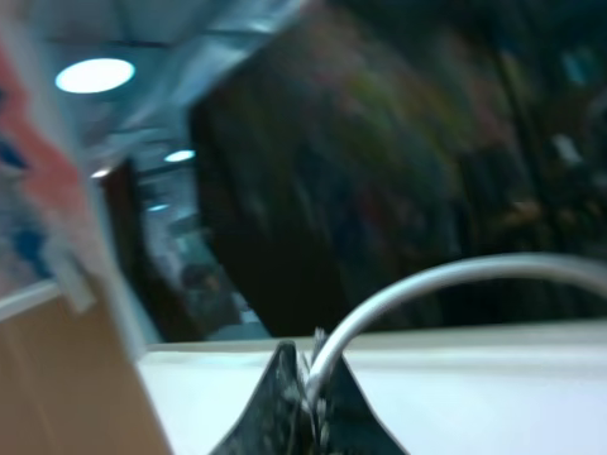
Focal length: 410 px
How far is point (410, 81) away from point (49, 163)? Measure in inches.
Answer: The distance is about 31.0 inches.
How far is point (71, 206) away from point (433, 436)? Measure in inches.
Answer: The distance is about 34.0 inches.
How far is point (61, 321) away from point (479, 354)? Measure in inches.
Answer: The distance is about 34.0 inches.
